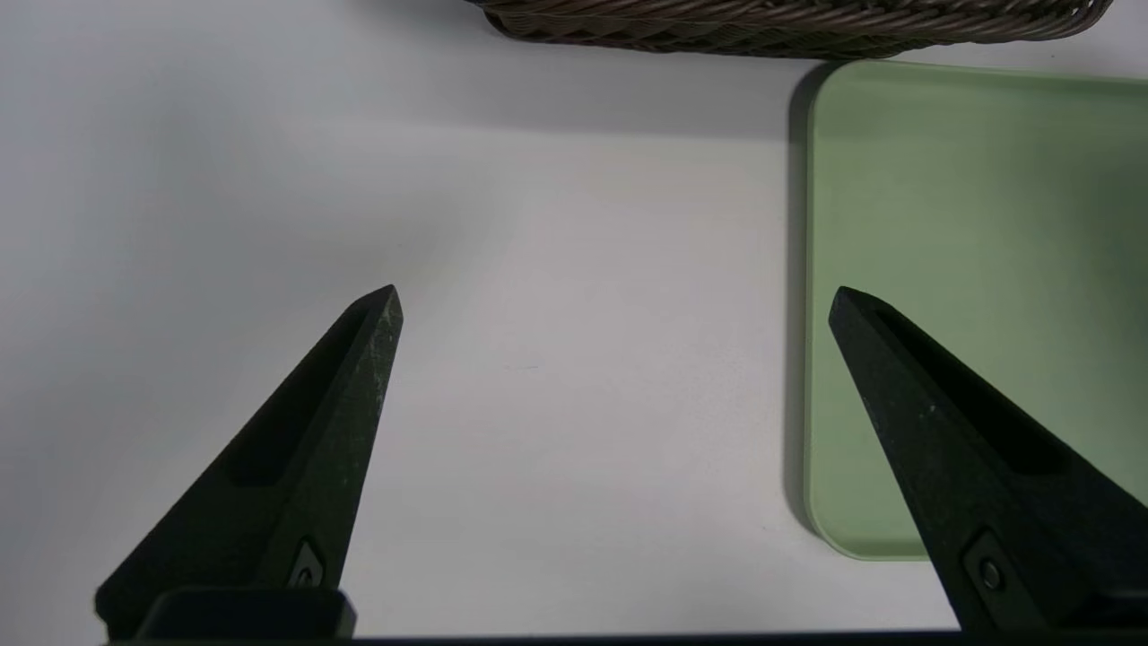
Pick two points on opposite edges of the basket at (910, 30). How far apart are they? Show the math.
True size ≈ 25.9 cm
Edge pixels: (498, 29), (1085, 29)
Size in the image = 1085 − 498 = 587 px
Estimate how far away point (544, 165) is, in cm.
30.9
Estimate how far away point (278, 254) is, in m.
0.29
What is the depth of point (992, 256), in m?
0.32
